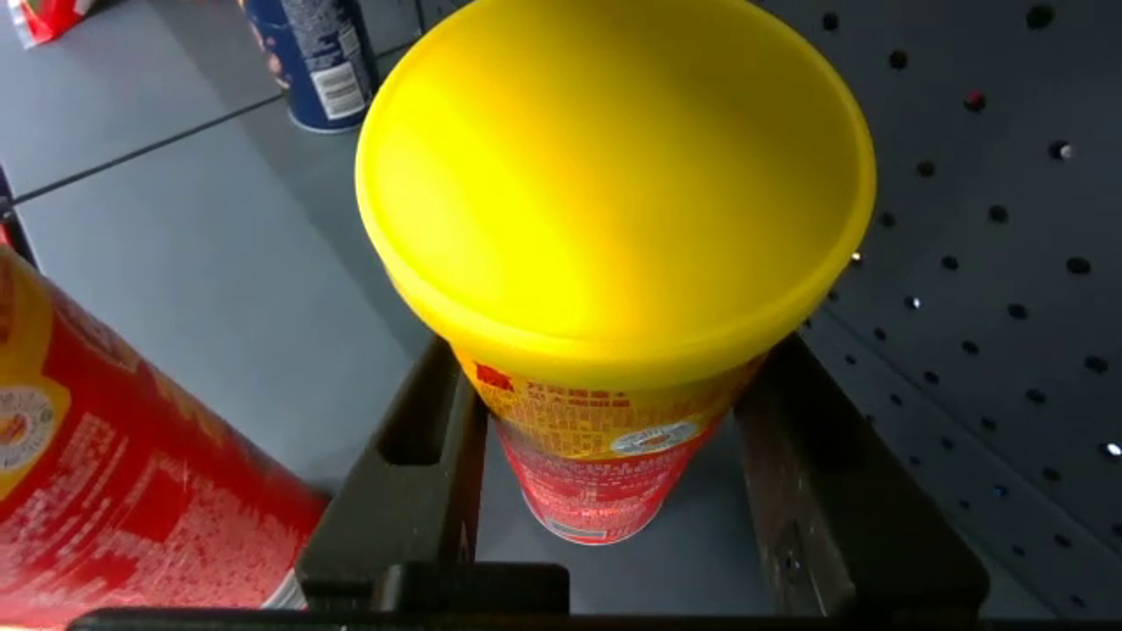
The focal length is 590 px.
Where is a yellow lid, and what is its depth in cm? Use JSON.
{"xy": [617, 172], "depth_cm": 7.6}
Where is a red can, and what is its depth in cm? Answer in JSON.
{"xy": [158, 516], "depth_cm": 14.0}
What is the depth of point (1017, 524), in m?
0.255
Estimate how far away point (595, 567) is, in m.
0.255
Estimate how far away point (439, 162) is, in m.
0.078
